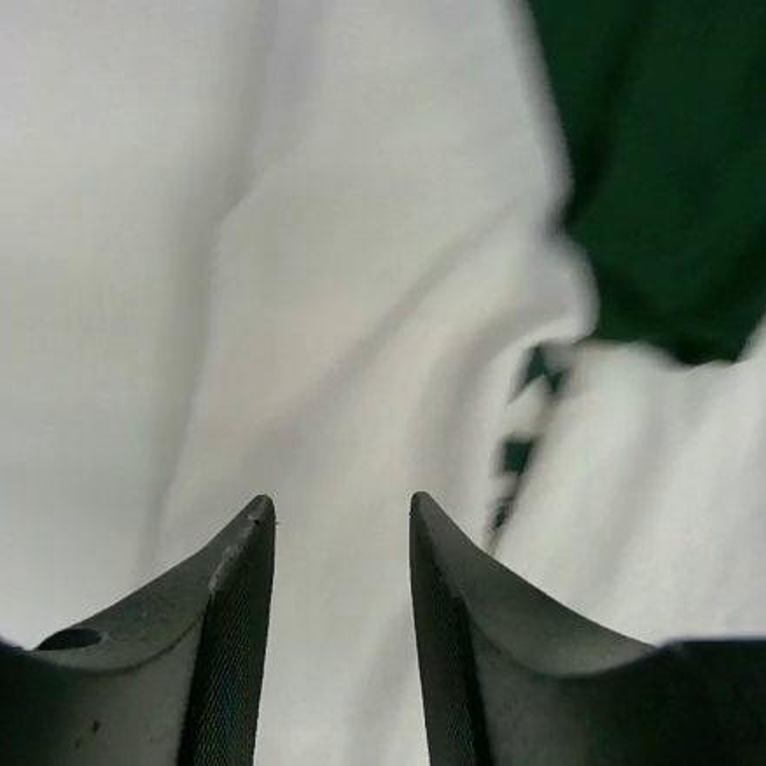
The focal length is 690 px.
how far is the green cloth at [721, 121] away from the gripper tips
(in mm) Use a full sentence.
=> From the fingertips, the distance to the green cloth comes to 201 millimetres.
